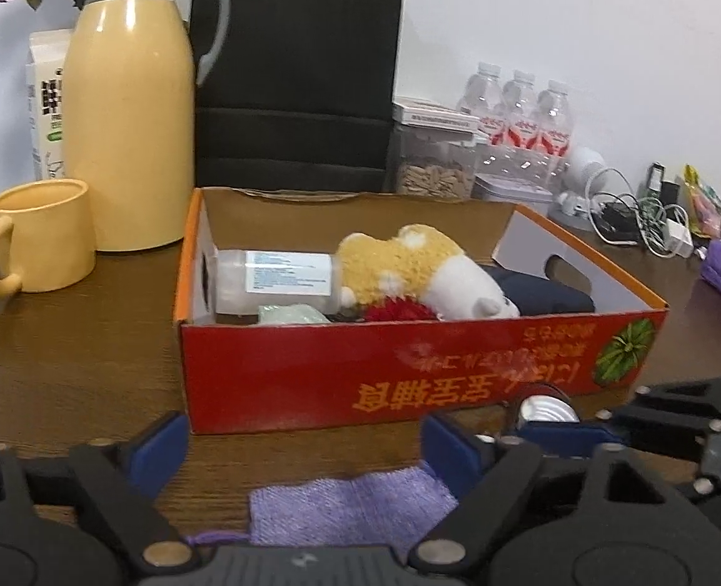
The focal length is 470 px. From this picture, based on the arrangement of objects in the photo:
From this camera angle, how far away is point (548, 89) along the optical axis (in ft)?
2.120

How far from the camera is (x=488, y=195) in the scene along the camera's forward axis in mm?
598

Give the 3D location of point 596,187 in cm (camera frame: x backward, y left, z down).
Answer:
(-68.8, -39.4, -17.3)

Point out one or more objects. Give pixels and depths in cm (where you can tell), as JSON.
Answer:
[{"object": "clear bottle", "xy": [271, 278]}, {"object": "purple pouch", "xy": [352, 511], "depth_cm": 17.8}, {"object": "red cardboard box", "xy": [421, 379], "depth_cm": 24.2}, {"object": "plush toy", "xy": [409, 266], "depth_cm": 32.5}, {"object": "yellow jug", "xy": [127, 97], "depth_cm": 34.9}, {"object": "black paper bag", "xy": [302, 72], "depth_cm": 50.5}]

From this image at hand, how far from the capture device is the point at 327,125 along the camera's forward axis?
1.753 feet

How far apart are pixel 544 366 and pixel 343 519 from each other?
0.160 metres

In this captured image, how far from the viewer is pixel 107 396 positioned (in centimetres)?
24.0

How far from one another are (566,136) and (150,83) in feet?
1.946

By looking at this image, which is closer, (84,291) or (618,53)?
(84,291)

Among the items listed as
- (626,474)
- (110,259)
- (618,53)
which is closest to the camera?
(626,474)

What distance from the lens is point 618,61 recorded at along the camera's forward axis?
654 mm

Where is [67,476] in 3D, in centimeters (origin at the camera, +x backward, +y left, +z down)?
(-7.5, 5.8, 3.7)

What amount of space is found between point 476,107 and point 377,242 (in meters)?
0.415

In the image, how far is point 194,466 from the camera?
209 millimetres

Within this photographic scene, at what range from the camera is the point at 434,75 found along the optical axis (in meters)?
0.634

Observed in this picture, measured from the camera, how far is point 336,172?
56.0cm

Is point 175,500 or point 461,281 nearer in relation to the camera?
point 175,500

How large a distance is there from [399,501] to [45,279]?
32.6cm
